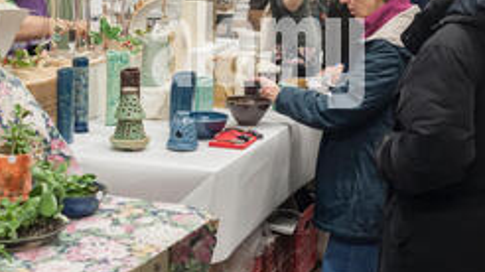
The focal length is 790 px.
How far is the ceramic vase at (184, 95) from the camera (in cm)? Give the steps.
Edges: (176, 72), (173, 120)
Physical size ≈ 16.5 cm
Apparent size = √((176 − 173)² + (120 − 72)²) = 48 px
Distance from the camera = focal length × physical size ÷ apparent size = 790 × 16.5 ÷ 48 = 271.6 cm
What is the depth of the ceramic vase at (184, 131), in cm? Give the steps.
Edges: (182, 110), (182, 152)
Physical size ≈ 13.2 cm
Apparent size = 152 − 110 = 42 px
Distance from the camera = focal length × physical size ÷ apparent size = 790 × 13.2 ÷ 42 = 248.3 cm
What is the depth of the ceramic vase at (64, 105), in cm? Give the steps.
Edges: (65, 67), (65, 140)
Physical size ≈ 23.5 cm
Apparent size = 140 − 67 = 73 px
Distance from the camera = focal length × physical size ÷ apparent size = 790 × 23.5 ÷ 73 = 254.3 cm
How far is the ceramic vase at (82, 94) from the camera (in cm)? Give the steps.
Edges: (80, 55), (80, 133)
Physical size ≈ 25.9 cm
Apparent size = 133 − 55 = 78 px
Distance from the camera = focal length × physical size ÷ apparent size = 790 × 25.9 ÷ 78 = 262.3 cm
